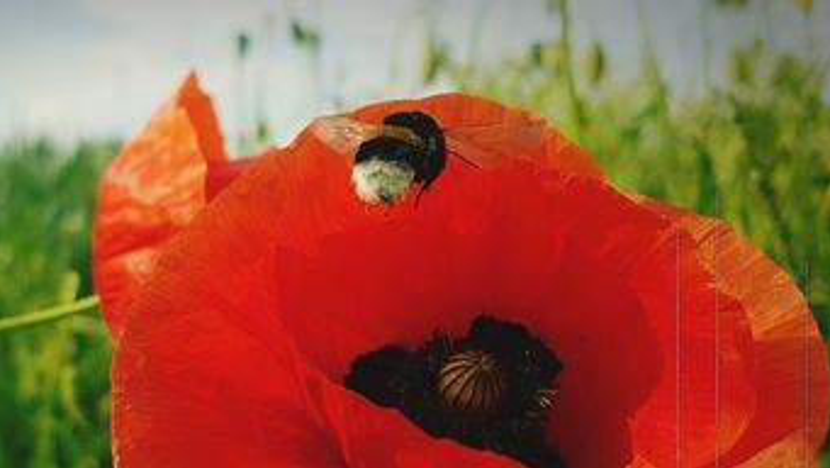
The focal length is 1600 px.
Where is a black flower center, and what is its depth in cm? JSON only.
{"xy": [470, 388], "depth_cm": 17.1}
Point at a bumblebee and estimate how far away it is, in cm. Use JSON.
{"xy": [417, 149], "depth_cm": 18.4}
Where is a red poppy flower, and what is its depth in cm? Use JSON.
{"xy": [446, 371], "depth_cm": 17.3}
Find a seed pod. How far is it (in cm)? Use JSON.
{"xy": [473, 383], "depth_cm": 17.1}
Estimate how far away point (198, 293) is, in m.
0.16
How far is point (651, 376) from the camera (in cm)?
17.0
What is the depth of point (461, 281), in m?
0.18
